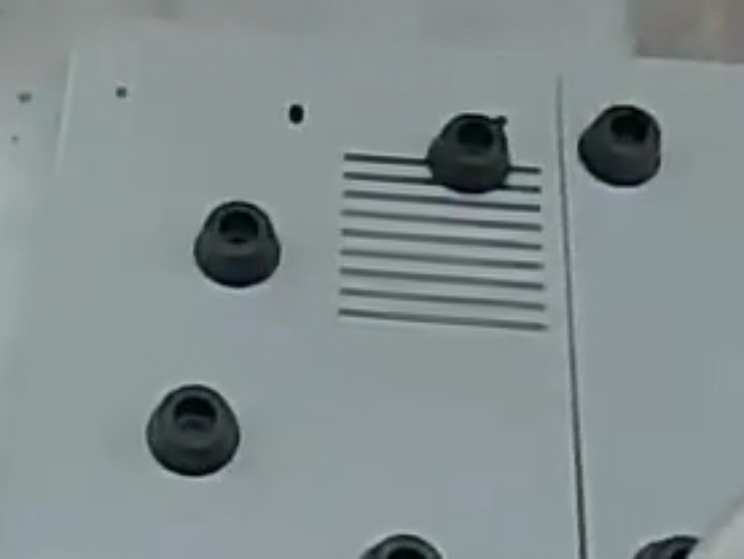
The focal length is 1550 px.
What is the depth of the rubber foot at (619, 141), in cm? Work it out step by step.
Edge pixels: (576, 146), (662, 146)
Real size ≈ 2.6 cm
Size in pixels = 662 - 576 = 86 px
Distance = focal length · real size / size in pixels = 1550 · 2.6 / 86 = 46.9 cm
